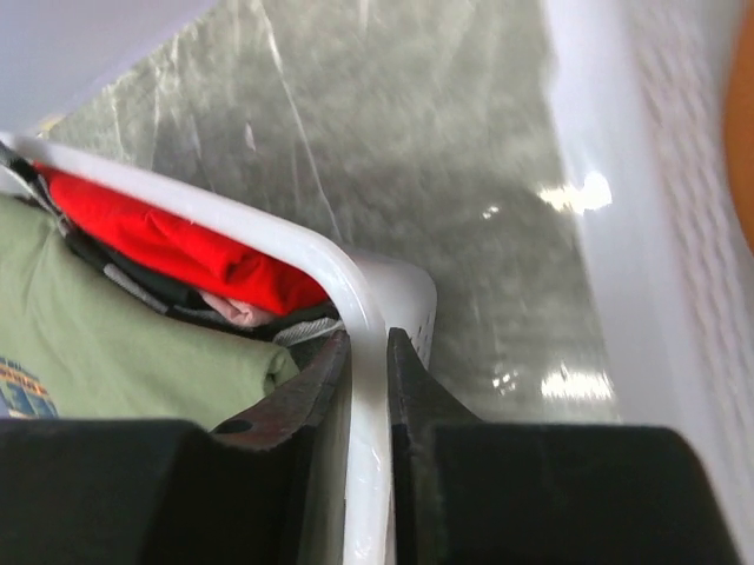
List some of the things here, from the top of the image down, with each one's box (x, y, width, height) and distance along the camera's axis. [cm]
- red cloth: [38, 166, 290, 149], 18.2 cm
- green shirt: [0, 197, 298, 230], 23.3 cm
- pink cloth: [198, 290, 78, 37], 18.1 cm

